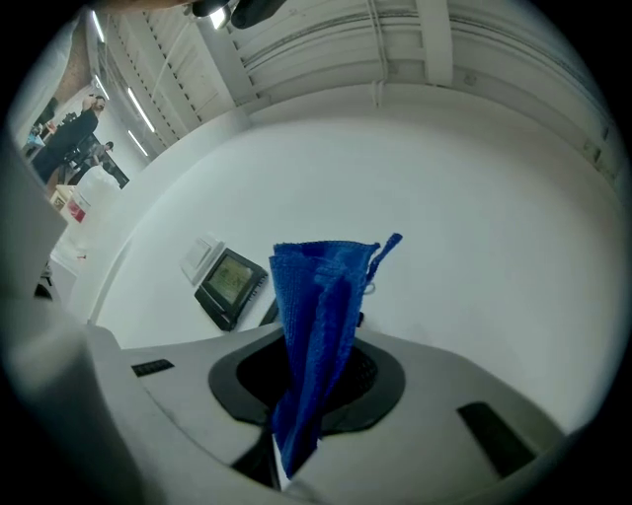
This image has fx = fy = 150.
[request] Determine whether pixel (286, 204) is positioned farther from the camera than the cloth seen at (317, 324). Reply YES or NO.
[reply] YES
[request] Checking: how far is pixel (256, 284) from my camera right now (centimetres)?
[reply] Roughly 16.6 centimetres from the viewpoint.
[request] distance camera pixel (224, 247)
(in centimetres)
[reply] The depth is 23.7 centimetres.
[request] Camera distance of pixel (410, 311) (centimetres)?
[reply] That's 11.5 centimetres.
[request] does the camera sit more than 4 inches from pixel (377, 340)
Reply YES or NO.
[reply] NO
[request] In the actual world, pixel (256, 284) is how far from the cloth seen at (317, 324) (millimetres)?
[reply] Roughly 120 millimetres in a straight line.
